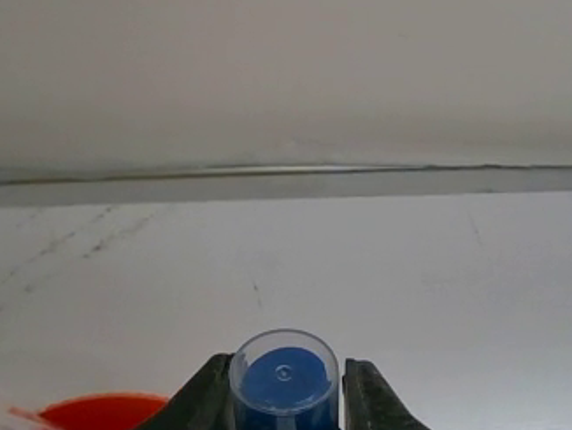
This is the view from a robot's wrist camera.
farther from camera: the spot at column 95, row 79 or the spot at column 407, row 185?
Answer: spot at column 407, row 185
What's the z-distance of the spot at column 283, row 136 from the camera, in metres? Digits only.
Answer: 0.452
Depth reading at the spot at column 550, row 99, in metres? Digits only.
Answer: 0.438
How far away does the spot at column 446, row 69 sit from the point where this was shot, in metres? Digits only.
Answer: 0.410
What depth does the camera see the spot at column 506, row 127 at, in metres? Digits only.
Answer: 0.462
Compute the depth of the spot at column 21, row 153 in camera coordinates. Answer in metres. Digits only.
Answer: 0.446
How far from the spot at column 550, row 99 is the spot at column 283, row 136, in metres? Digits only.
Answer: 0.171
